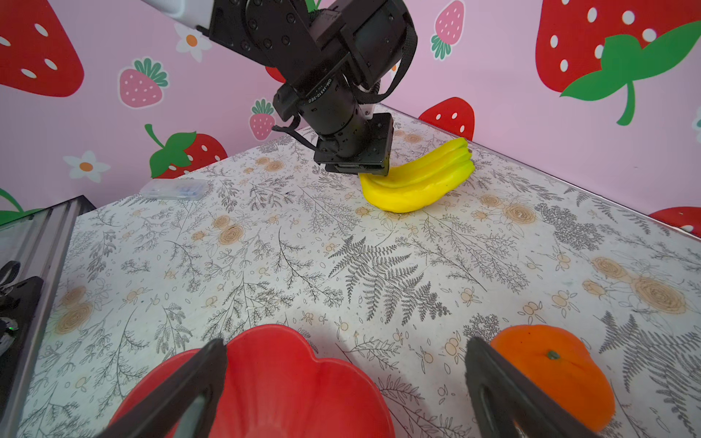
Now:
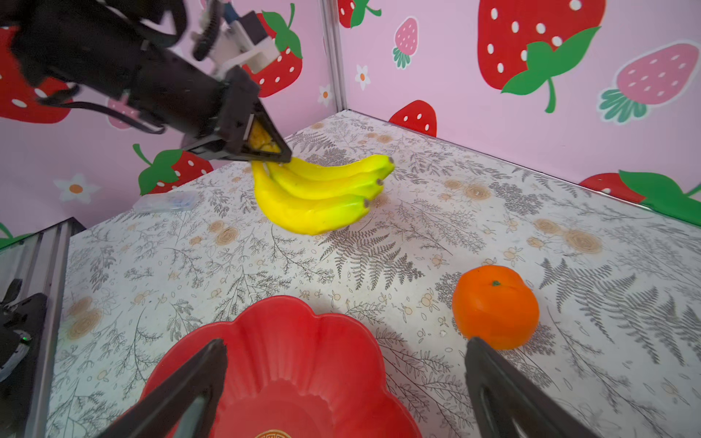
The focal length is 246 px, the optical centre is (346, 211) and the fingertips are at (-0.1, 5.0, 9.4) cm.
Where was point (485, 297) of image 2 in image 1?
[538, 372]
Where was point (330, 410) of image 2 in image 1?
out of view
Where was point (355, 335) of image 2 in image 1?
[361, 392]
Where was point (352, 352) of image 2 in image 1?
[356, 412]
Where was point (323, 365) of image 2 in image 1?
[319, 420]
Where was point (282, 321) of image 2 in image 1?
[277, 358]
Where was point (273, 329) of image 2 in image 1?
[266, 365]
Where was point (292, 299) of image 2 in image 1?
[290, 331]
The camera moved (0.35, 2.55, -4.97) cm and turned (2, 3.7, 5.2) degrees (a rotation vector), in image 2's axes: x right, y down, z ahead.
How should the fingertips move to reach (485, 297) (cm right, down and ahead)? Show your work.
In image 1: (538, 372)
Lens distortion: small
Without the rotation = (538, 372) rotated by (-2, -3.7, -5.2) degrees = (531, 359)
Shift in y = 359 - 297 = 62 px
Pixels from centre = 359 - 211 = 148 px
Depth = (focal length × move down - pixels from centre × move ahead) / shift = (246 × 2.55 - 148 × (-4.97)) / 62 = (627.3 - (-735.56)) / 62 = 1362.86 / 62 = 22.0 cm
Right of the camera ≈ 12.5 cm
Down from the camera ≈ 7.2 cm
From the fingertips = (right, down, depth) - fingertips = (12.5, 7.2, 22.0) - (-0.1, 5.0, 9.4) = (12.6, 2.2, 12.6) cm
Between the fingers? no
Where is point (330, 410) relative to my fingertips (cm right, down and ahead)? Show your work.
In image 1: out of view, so can't triangulate
Estimated depth ≈ 22.6 cm
Right of the camera ≈ -1.4 cm
Down from the camera ≈ 17.1 cm
From the fingertips = (right, down, depth) - fingertips = (-1.4, 17.1, 22.6) - (-0.1, 5.0, 9.4) = (-1.3, 12.1, 13.2) cm
Between the fingers? no
